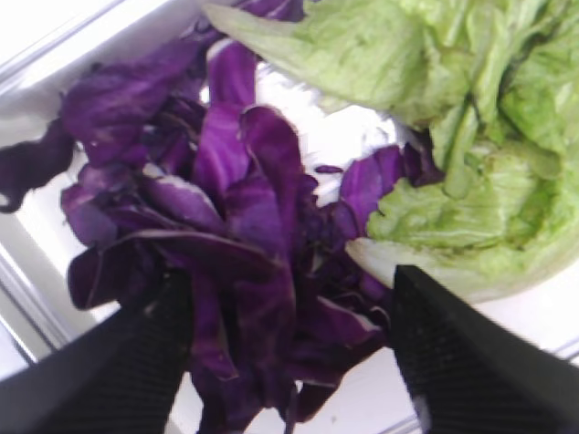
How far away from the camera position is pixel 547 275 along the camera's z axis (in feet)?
0.462

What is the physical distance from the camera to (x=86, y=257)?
0.400 feet

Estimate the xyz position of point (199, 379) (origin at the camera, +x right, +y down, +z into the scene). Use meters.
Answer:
(-0.030, 0.053, 0.151)

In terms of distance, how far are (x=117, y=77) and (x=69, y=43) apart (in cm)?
1.4

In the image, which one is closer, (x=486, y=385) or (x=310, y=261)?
(x=486, y=385)

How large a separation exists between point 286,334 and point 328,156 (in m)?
0.059

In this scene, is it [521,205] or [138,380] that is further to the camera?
[521,205]

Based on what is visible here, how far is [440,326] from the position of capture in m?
0.089

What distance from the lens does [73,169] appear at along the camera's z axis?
5.80 inches

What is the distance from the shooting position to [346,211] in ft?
0.493

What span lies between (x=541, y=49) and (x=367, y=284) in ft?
0.287

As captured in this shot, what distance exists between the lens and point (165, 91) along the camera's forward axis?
12.0 centimetres

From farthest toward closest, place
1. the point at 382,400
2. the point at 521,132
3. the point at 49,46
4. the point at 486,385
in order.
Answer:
the point at 382,400
the point at 521,132
the point at 49,46
the point at 486,385

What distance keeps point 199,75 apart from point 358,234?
2.87 inches

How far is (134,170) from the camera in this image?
13.0 centimetres

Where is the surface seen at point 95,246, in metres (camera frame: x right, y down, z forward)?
(-0.053, 0.008, 0.123)

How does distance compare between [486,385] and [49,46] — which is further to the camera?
[49,46]

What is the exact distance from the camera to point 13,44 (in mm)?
139

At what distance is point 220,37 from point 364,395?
13.9cm

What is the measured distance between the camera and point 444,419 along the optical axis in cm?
8.9

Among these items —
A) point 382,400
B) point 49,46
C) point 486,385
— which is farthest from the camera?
point 382,400

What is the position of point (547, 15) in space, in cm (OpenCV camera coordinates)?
(7.0, -5.4, 11.9)
